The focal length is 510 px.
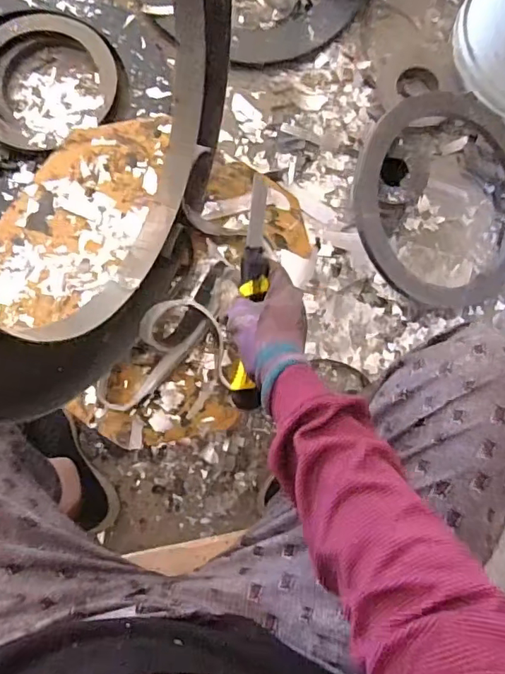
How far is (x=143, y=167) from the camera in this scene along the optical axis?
63.0 centimetres

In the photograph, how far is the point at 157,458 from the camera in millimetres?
833

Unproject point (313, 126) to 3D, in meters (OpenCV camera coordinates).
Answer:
(0.113, -0.386, 0.951)

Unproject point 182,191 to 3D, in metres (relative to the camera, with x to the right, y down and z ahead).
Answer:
(-0.074, -0.154, 0.545)

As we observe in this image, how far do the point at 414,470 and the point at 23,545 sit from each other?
13.47 inches

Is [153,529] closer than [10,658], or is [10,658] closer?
[10,658]

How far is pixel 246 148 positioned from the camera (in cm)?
93.5

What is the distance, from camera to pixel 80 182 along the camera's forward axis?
62.4 cm

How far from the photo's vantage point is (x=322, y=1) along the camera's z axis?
0.987 meters

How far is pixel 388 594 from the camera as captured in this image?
302 millimetres

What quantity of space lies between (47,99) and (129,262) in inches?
23.27

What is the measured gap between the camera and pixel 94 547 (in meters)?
0.463

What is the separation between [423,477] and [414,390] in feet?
0.253

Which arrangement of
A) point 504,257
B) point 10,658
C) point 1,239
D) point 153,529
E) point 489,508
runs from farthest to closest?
point 504,257
point 153,529
point 1,239
point 489,508
point 10,658

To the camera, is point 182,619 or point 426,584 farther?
point 182,619

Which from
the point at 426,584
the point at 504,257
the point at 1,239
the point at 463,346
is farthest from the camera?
the point at 504,257

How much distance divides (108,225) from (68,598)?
40.2cm

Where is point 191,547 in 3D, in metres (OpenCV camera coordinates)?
(-0.067, 0.231, 0.551)

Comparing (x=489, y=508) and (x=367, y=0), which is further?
(x=367, y=0)

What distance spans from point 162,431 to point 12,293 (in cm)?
23.9

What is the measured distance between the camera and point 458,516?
398 millimetres

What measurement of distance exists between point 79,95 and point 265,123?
34.3 centimetres

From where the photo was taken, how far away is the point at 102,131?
641 mm
